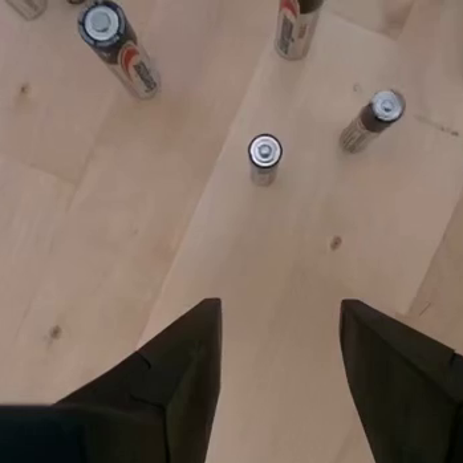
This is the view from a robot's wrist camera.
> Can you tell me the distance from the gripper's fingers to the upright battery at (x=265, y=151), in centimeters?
4.9 cm
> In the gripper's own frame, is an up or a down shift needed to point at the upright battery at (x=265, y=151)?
up
